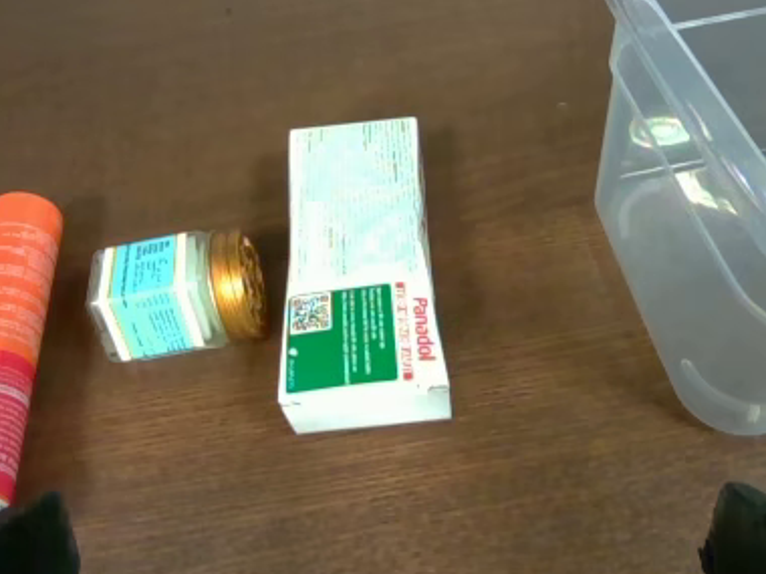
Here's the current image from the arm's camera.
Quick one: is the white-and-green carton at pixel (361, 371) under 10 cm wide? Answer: yes
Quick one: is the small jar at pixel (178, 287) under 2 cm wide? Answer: no
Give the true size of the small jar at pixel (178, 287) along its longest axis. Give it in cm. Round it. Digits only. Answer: 6
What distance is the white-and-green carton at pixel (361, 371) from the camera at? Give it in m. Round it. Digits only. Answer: 0.20
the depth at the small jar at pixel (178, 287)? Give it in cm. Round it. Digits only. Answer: 21
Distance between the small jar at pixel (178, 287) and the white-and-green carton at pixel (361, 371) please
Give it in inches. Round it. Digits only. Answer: 3
